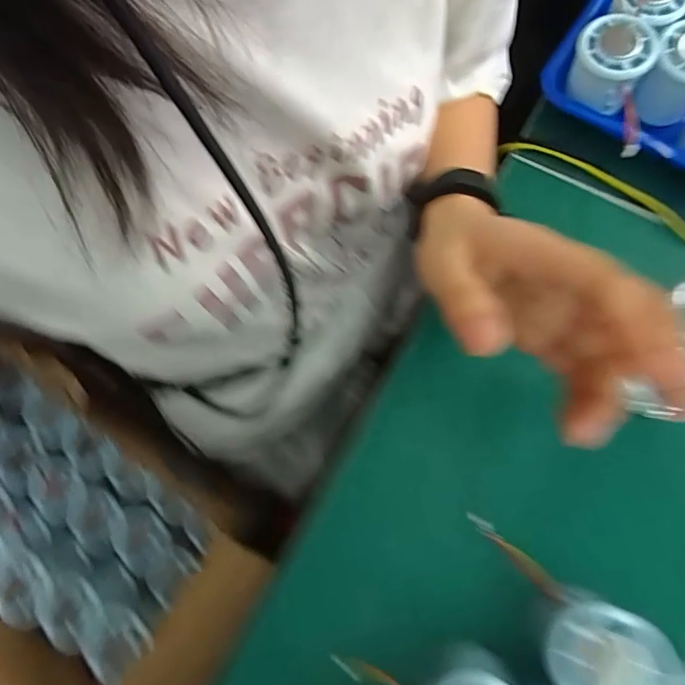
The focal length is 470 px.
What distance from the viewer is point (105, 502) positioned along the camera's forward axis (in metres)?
0.564

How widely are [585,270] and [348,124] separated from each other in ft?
0.461

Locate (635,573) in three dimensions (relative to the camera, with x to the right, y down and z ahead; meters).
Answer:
(0.288, 0.225, 0.441)

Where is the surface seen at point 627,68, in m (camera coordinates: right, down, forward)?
(0.215, -0.206, 0.333)

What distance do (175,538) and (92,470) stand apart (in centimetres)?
13.0

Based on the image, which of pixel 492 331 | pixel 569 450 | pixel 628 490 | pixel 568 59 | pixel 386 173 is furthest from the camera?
pixel 569 450

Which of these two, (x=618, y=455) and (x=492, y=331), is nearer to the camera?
(x=492, y=331)

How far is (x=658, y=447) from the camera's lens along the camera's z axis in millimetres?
433

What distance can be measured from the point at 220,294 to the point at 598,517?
464mm

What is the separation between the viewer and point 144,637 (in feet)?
1.554

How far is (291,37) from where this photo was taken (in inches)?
7.78

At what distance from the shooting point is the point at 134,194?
190 mm

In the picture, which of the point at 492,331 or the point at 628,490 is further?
the point at 628,490

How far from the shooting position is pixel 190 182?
0.686ft

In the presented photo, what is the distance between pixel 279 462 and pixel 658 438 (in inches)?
15.18

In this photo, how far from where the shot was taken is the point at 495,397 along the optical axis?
0.617 metres

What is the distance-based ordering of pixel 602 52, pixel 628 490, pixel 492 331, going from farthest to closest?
pixel 628 490
pixel 602 52
pixel 492 331

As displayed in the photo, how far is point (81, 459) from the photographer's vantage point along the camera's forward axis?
57.6cm

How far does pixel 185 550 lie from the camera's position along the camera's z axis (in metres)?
0.541

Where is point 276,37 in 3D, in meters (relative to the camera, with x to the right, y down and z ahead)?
(-0.026, -0.126, 0.194)

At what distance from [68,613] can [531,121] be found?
638 millimetres

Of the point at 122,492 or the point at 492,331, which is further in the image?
the point at 122,492

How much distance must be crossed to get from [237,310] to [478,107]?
240mm
